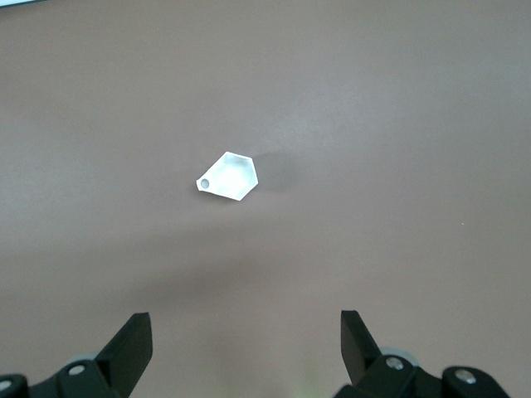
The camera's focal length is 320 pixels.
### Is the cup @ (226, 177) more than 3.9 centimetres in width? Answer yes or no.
Yes.

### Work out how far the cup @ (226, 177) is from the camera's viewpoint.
About 58.1 centimetres.

